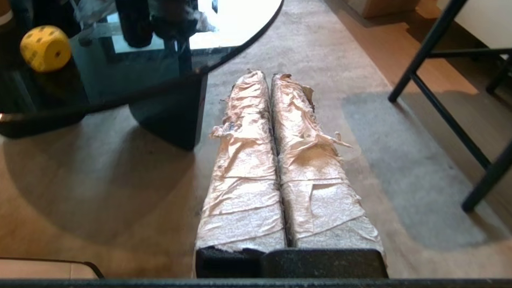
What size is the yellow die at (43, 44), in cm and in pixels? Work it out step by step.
Actual span ≈ 6.9 cm
Endpoints: (39, 26), (50, 71)
Span in the image = sqrt((50 - 39)^2 + (71 - 26)^2) = 46 px
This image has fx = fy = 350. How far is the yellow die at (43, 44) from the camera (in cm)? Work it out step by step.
Depth = focal length * actual span / span in the image = 350 * 6.9 / 46 = 52.5 cm
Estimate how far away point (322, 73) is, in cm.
123.4
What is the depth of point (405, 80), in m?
1.065
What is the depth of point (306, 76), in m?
1.222
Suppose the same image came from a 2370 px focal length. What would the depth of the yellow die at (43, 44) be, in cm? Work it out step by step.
Depth = focal length * actual span / span in the image = 2370 * 6.9 / 46 = 355.5 cm
